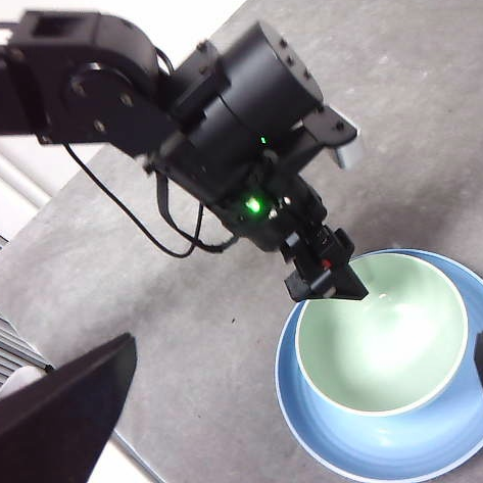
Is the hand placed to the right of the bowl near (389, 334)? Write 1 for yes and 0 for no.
0
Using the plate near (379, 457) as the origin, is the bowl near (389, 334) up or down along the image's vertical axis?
up
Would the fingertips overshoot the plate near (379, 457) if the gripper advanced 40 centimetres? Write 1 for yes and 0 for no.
1
